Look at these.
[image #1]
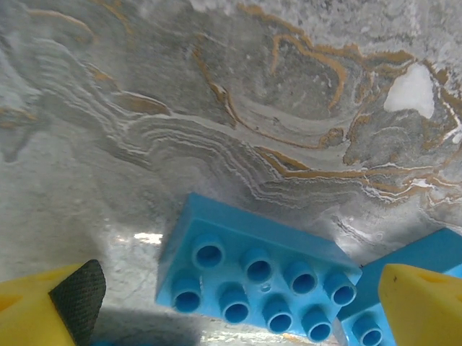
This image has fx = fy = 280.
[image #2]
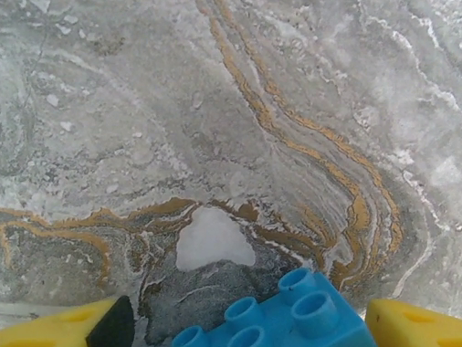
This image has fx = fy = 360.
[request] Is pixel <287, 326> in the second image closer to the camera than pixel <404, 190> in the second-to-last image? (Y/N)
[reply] Y.
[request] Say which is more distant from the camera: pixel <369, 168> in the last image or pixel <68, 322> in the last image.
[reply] Pixel <369, 168> in the last image.
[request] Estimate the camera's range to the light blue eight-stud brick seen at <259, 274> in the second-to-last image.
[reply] 0.086 metres.
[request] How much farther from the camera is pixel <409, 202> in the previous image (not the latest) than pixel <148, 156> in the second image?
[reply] 0.023 metres.
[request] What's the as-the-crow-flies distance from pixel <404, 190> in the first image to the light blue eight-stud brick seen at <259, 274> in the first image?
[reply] 0.071 metres.
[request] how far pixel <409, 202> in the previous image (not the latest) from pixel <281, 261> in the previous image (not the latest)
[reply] 0.065 metres.
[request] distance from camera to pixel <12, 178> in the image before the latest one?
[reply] 0.085 metres.
